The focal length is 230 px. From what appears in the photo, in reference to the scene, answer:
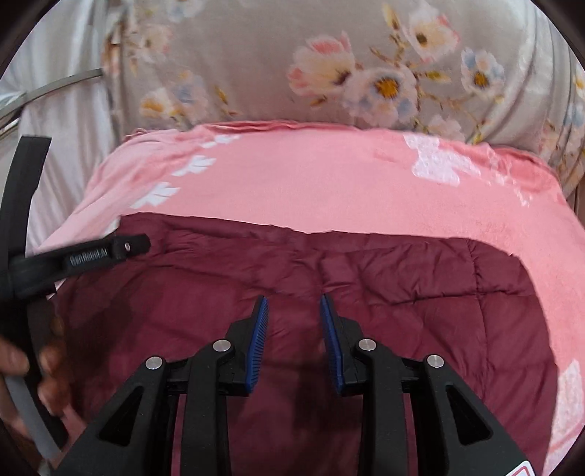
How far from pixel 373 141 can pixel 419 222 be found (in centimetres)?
31.4

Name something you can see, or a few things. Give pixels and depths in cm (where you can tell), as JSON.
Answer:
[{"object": "pink blanket", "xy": [312, 183], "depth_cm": 39.5}, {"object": "maroon quilted jacket", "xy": [330, 278]}]

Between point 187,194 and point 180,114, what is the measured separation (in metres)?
0.438

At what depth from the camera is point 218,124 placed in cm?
65.4

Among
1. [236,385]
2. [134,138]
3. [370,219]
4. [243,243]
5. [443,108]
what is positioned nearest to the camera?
[236,385]

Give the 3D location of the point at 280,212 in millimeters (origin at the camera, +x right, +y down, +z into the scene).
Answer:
(-18, -38, 340)

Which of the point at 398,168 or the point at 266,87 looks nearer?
the point at 398,168

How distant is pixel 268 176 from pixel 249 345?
1.295 ft

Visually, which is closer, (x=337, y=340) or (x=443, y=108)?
(x=337, y=340)

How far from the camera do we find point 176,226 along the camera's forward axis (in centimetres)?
24.5

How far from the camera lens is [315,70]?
1.513 ft

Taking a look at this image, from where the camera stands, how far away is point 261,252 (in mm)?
199

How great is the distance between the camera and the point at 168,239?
230mm

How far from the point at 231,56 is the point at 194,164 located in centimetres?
32.5

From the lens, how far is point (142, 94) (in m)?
0.554

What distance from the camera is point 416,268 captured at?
15.2 centimetres

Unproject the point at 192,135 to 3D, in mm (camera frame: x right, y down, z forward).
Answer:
(-329, -339, 647)

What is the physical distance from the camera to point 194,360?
0.063m
